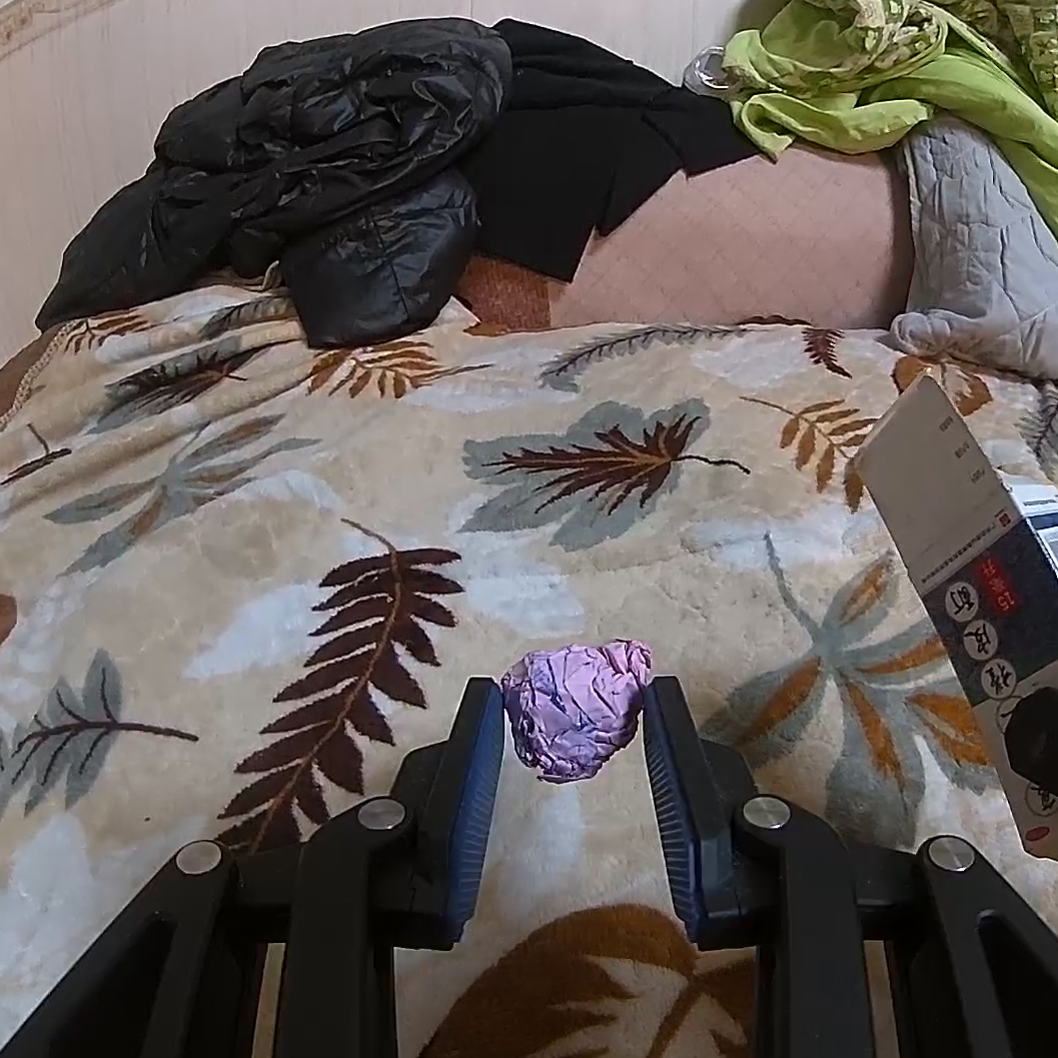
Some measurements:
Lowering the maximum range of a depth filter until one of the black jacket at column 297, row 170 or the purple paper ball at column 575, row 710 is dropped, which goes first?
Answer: the black jacket
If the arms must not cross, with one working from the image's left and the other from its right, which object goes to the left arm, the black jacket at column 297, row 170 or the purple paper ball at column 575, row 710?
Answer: the black jacket
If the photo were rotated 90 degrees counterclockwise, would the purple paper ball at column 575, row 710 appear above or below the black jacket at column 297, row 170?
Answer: above
